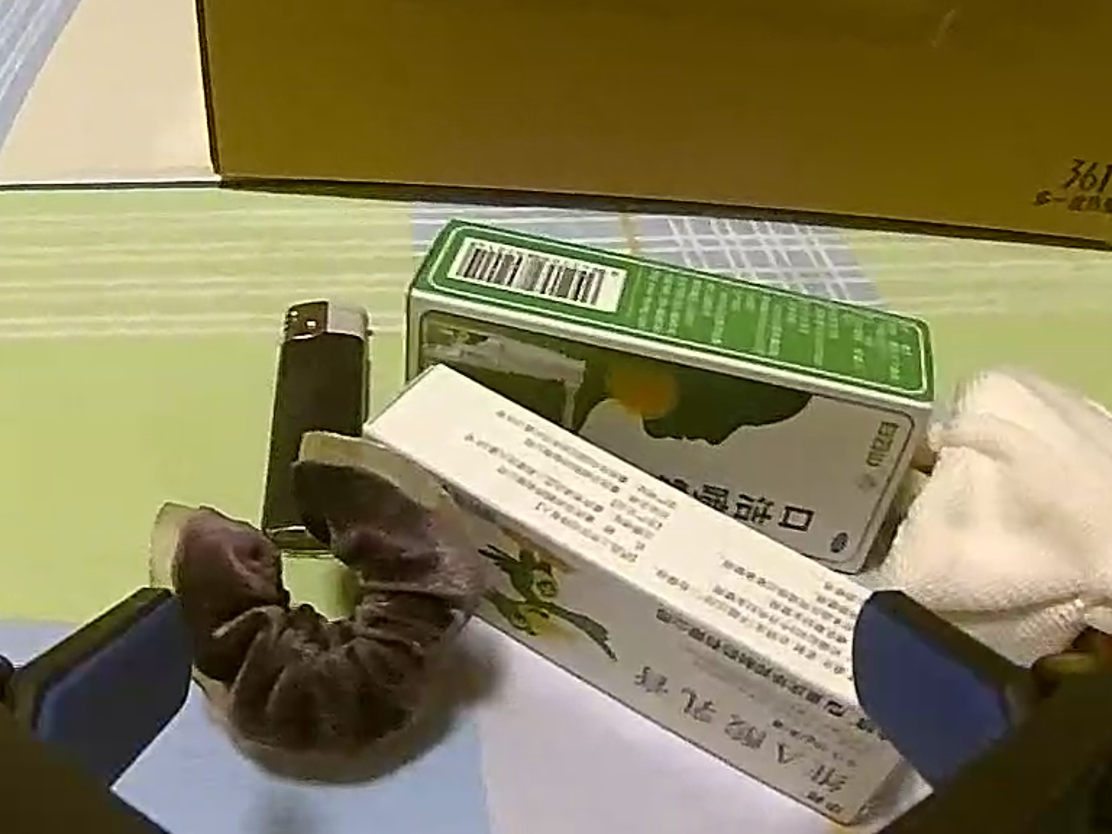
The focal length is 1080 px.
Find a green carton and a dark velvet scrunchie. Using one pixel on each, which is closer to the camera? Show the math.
Green carton: pixel (669, 364), depth ≈ 22.7 cm
Dark velvet scrunchie: pixel (320, 623), depth ≈ 19.7 cm
Compare the depths: 19.7 < 22.7
Answer: dark velvet scrunchie
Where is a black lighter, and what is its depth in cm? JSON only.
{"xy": [312, 391], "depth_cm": 27.4}
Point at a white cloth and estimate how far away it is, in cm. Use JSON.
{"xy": [1057, 520], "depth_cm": 20.7}
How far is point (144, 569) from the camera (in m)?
0.23
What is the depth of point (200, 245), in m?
0.33
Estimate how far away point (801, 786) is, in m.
0.20
